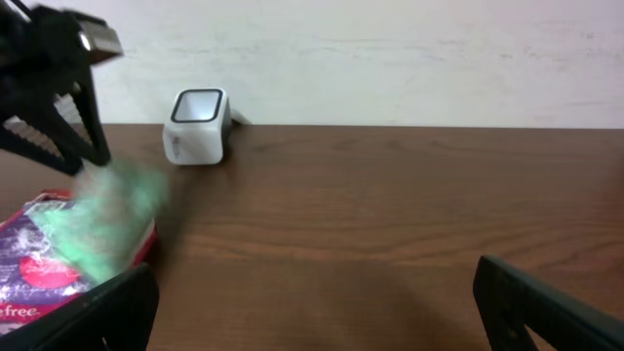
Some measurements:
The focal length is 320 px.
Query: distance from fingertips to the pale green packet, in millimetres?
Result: 263 millimeters.
